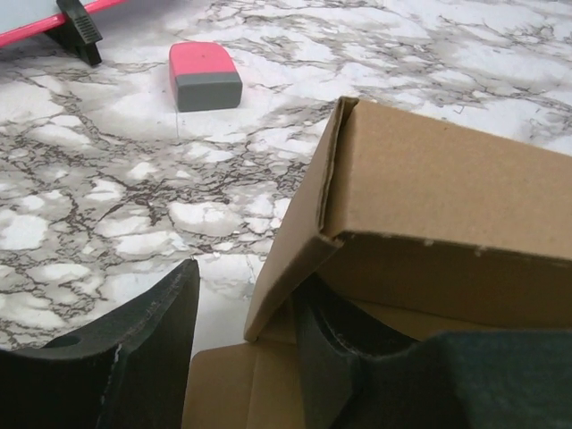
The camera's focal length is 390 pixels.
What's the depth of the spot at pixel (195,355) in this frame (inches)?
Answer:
About 6.6 in
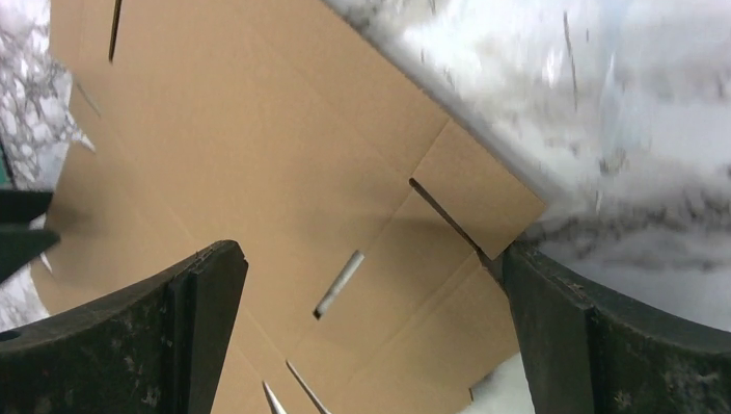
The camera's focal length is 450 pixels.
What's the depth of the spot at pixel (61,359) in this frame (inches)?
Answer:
About 2.8 in
